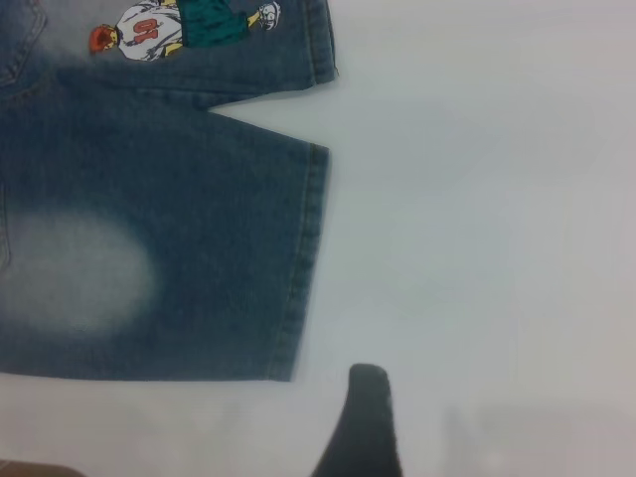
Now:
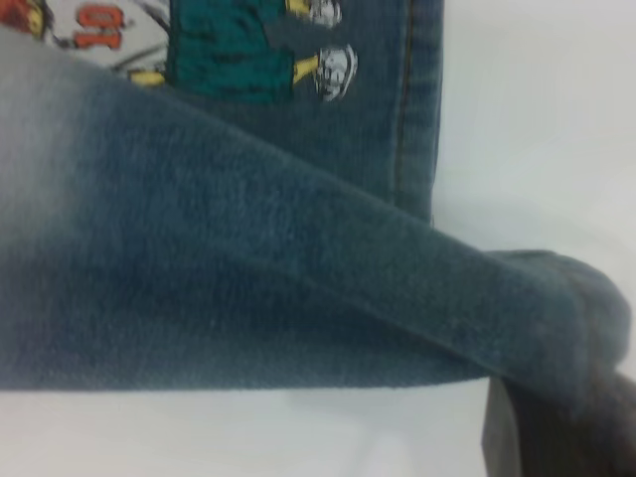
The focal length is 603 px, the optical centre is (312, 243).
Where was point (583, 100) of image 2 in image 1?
out of view
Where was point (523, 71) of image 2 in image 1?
out of view
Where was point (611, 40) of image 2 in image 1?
out of view
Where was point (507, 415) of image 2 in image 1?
on the gripper
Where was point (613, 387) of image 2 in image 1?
on the gripper
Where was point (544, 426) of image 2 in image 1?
on the gripper
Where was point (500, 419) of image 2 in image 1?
on the gripper
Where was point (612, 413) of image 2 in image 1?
on the gripper
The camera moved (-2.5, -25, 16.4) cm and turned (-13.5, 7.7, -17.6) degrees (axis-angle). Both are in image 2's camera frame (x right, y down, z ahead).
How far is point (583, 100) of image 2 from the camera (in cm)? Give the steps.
In image 1: out of view, so can't triangulate
Depth ≈ 29.9 cm
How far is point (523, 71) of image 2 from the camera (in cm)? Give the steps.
In image 1: out of view, so can't triangulate
Depth ≈ 29.9 cm
